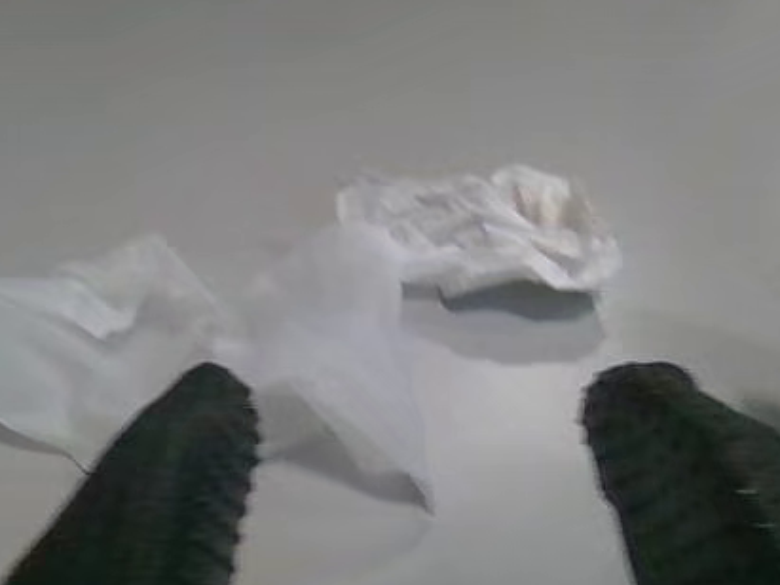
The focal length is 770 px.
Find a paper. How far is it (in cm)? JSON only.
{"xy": [465, 234], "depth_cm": 25.6}
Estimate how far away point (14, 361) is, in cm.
20.9
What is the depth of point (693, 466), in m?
0.08
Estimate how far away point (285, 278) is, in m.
0.24
